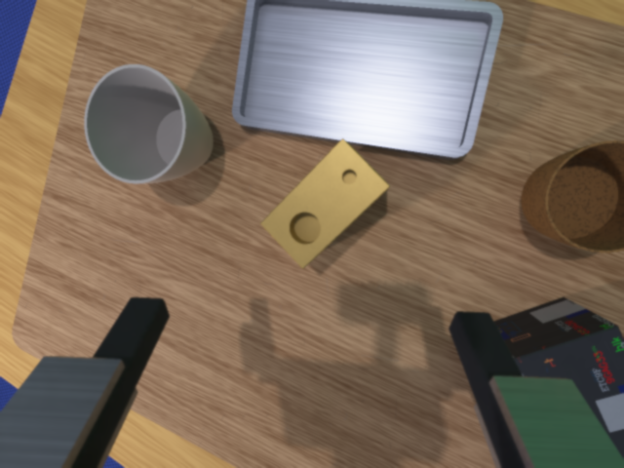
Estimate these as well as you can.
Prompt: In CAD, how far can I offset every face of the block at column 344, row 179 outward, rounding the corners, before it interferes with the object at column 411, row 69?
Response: about 0.6 centimetres

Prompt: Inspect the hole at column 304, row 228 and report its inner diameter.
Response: about 1.8 centimetres

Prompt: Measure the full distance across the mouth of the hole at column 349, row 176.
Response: about 0.8 centimetres

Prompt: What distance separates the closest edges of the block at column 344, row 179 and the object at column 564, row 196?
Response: about 8.4 centimetres

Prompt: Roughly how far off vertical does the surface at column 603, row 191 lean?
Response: about 90°

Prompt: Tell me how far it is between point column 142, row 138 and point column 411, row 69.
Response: about 20.1 centimetres

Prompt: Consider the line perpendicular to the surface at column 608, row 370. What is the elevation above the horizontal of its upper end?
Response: about 90°

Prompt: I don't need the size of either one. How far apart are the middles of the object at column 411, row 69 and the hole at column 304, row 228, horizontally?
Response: about 10.4 centimetres

